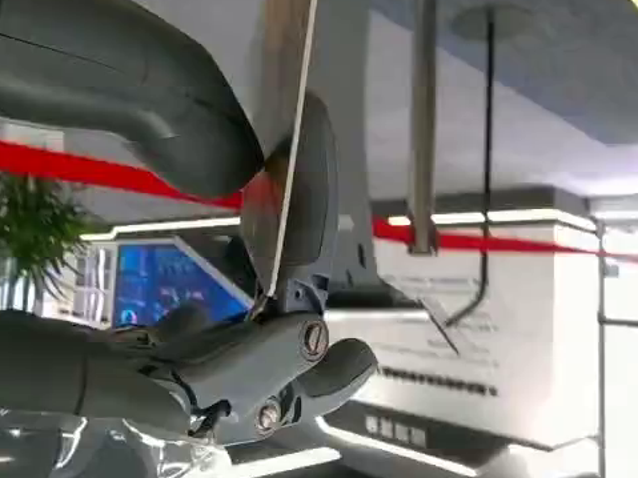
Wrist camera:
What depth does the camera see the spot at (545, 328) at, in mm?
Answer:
Depth: 4888 millimeters.
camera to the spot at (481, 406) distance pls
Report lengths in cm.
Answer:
Roughly 508.2 centimeters from the viewpoint.
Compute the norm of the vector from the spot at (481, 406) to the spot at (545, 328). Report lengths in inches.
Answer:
Roughly 33.7 inches in a straight line.
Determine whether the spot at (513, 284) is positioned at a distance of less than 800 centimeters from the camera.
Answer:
yes
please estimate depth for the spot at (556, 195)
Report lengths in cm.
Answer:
Roughly 512.3 centimeters from the viewpoint.
